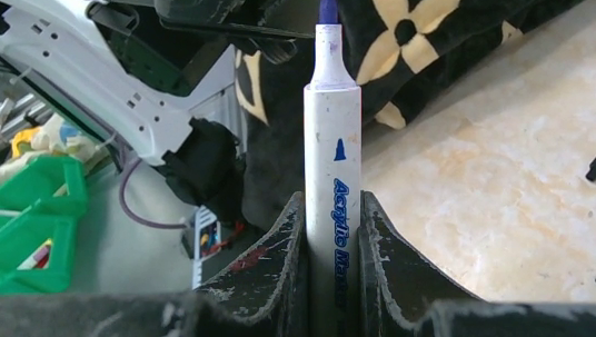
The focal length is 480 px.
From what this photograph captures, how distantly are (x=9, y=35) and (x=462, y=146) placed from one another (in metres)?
0.455

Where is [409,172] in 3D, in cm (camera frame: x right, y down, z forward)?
(12.7, 0.5, 53.7)

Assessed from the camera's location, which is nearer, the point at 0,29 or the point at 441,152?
the point at 0,29

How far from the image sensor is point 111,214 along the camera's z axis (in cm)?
82.4

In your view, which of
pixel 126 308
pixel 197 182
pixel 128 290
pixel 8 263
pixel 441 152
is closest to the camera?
pixel 126 308

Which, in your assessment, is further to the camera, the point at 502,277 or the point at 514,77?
the point at 514,77

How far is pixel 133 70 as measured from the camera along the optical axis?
12.70 inches

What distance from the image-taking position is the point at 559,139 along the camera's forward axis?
452 millimetres

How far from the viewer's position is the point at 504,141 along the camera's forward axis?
1.601 ft

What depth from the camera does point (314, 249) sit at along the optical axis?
11.0 cm

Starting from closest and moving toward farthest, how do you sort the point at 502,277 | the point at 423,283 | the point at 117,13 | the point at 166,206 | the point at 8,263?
the point at 423,283, the point at 117,13, the point at 502,277, the point at 166,206, the point at 8,263

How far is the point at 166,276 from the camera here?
0.657 meters

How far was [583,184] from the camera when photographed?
413 mm

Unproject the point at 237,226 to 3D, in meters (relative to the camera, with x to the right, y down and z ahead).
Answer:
(-0.074, 0.072, 0.622)

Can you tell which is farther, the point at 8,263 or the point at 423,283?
the point at 8,263

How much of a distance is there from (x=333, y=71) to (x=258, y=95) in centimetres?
43.0

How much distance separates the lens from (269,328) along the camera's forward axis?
2.25 inches

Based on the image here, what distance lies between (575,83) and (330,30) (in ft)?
1.567

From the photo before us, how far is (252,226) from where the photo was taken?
23.99 inches

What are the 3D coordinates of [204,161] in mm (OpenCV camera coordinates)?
(-106, -9, 568)

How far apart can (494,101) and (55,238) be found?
66.8cm

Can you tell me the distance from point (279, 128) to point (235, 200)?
12.9cm

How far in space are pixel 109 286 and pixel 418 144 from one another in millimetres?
470
